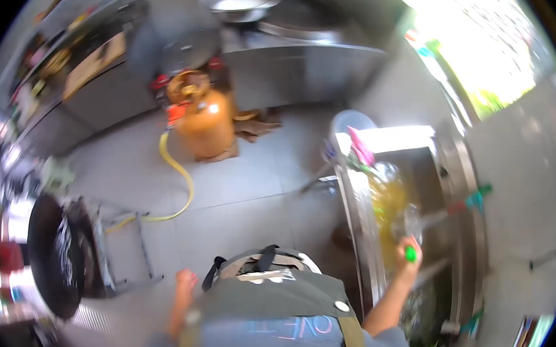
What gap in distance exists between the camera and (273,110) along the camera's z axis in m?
1.45

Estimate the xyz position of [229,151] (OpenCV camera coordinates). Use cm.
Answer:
(-32.4, -15.4, 132.9)

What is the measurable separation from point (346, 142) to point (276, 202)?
775mm

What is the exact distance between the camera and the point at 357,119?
45.61 inches

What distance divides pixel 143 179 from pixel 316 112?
60.55 inches

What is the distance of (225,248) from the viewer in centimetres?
123.1

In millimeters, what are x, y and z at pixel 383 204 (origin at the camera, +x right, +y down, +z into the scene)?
(458, 127, 783)

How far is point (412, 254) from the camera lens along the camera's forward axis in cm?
34.6

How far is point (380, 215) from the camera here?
2.492 feet

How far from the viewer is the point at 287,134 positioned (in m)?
1.52

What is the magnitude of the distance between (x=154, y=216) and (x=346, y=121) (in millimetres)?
1420

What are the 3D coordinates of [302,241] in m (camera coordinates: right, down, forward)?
(0.164, 0.451, 1.286)

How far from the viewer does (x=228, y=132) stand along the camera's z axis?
124.9 cm

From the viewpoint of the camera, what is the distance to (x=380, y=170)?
80.3 centimetres

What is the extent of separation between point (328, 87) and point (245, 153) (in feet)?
3.02

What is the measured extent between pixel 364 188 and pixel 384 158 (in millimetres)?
275

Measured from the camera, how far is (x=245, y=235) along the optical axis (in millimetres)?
1260

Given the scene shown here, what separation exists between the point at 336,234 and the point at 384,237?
612 millimetres
